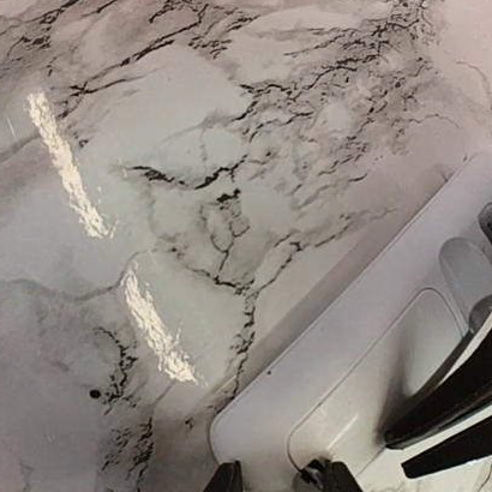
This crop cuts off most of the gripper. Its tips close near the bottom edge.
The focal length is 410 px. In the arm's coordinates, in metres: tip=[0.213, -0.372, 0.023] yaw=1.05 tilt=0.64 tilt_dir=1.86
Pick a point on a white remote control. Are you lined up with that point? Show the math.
White remote control: at (324, 334)
Going straight down, the gripper lands at: (282, 480)
Error right in the image ~ 0.016 m
Error up in the image ~ 0.037 m
Image right, in the arm's axes = (cos(yaw), sin(yaw)) = (cos(1.05), sin(1.05)) = (0.498, 0.867)
Image up, in the arm's axes = (-sin(yaw), cos(yaw)) = (-0.867, 0.498)
Move = error right * image right + error up * image up = 0.016 * (0.498, 0.867) + 0.037 * (-0.867, 0.498) = (-0.024, 0.032) m
New position = tip + move = (0.213, -0.372) + (-0.024, 0.032) = (0.189, -0.340) m
Length of the move = sqrt((-0.024)**2 + 0.032**2) = 0.040 m
Lined up (within 0.02 m)? 0.040 >= 0.02, so no
